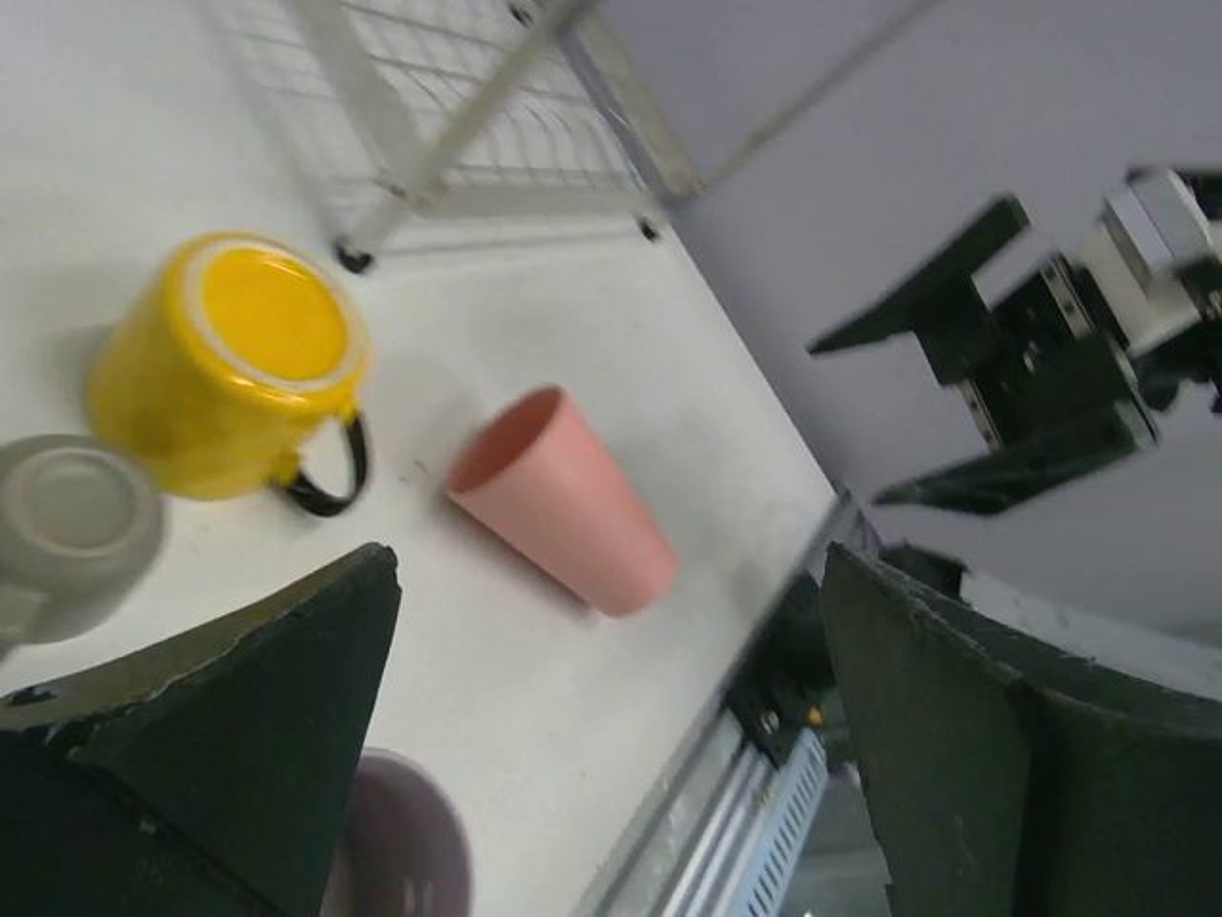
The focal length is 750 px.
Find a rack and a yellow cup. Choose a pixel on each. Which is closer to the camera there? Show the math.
Rack: pixel (537, 104), depth ≈ 70.4 cm
Yellow cup: pixel (239, 352), depth ≈ 27.3 cm
Depths: 27.3 < 70.4
Closer to the camera: yellow cup
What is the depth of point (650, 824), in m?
0.437
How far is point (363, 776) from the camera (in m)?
0.252
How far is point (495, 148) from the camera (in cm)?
61.8
